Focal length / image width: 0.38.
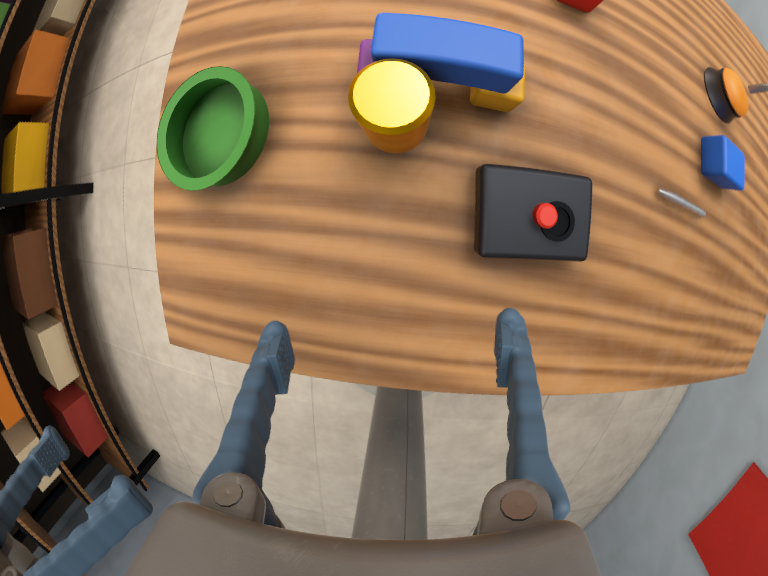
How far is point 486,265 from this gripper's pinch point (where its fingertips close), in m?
0.20

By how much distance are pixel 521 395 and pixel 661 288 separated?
0.44m

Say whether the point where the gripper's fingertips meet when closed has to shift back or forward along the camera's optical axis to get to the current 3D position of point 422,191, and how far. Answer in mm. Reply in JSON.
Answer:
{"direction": "forward", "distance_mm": 134}

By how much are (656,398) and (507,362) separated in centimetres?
221.2

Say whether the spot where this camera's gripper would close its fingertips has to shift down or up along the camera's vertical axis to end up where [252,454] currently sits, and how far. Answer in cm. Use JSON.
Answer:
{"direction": "down", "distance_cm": 2.9}

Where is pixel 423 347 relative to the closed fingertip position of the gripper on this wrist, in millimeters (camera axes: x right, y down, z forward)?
(46, 45, 190)

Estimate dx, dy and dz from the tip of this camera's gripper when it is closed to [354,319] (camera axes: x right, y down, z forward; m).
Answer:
(-0.041, 0.008, 0.186)

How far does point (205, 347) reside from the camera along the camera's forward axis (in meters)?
0.40

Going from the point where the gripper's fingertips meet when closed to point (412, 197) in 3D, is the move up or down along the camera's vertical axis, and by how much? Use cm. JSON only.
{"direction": "up", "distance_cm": 13.1}

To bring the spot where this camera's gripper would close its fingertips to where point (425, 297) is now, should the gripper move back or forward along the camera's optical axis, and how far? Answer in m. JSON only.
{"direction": "forward", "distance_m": 0.170}

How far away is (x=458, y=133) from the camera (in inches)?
11.24

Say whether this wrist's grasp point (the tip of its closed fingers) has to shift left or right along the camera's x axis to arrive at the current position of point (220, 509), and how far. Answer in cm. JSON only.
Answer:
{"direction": "left", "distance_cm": 4.8}

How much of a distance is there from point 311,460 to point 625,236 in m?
1.82

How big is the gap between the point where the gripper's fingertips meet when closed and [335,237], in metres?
0.19

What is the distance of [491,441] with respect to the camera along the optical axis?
1378 mm

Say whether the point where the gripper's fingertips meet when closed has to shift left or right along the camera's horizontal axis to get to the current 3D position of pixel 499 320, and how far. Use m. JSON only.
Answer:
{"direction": "right", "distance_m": 0.060}

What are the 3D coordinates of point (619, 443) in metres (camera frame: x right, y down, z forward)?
(1.657, 1.094, 1.373)

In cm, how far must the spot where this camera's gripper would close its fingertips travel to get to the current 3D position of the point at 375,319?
18.4

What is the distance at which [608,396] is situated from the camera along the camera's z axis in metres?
1.26

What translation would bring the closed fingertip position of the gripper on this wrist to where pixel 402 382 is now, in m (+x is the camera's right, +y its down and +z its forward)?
(0.021, 0.098, 0.208)
